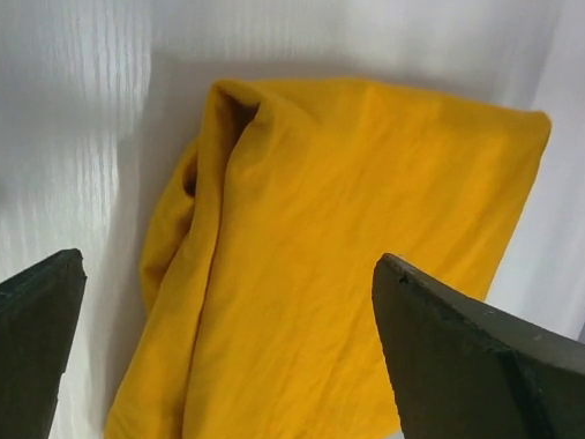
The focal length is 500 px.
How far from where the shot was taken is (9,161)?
0.477 feet

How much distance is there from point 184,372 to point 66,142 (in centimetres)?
10.0

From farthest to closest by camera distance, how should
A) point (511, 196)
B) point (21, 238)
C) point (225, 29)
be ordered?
point (511, 196), point (225, 29), point (21, 238)

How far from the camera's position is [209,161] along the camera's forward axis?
16.7cm

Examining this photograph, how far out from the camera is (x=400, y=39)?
24.6cm

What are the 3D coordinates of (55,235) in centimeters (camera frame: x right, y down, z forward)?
(-8.3, 0.6, 16.6)

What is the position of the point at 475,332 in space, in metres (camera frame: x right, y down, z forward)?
(0.032, 0.020, 0.094)

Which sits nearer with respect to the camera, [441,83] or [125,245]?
[125,245]

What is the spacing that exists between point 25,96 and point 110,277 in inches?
3.07

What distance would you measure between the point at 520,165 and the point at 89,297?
0.24m

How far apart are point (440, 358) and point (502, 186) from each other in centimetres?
21.2

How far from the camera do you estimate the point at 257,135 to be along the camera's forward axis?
0.545 ft

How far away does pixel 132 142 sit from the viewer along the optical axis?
172 mm

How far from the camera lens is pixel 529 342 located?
0.09 meters

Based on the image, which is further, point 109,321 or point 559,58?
point 559,58

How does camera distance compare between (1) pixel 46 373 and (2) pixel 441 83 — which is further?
(2) pixel 441 83

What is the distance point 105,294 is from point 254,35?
4.59 inches

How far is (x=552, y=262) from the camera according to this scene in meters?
0.53

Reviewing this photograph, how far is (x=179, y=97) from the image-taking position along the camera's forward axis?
0.18 metres

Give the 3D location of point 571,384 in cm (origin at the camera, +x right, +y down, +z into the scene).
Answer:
(3.5, 2.1, 6.9)

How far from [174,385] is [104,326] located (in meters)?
0.04

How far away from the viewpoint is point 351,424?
0.30 m

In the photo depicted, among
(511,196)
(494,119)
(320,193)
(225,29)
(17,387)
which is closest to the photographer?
(17,387)
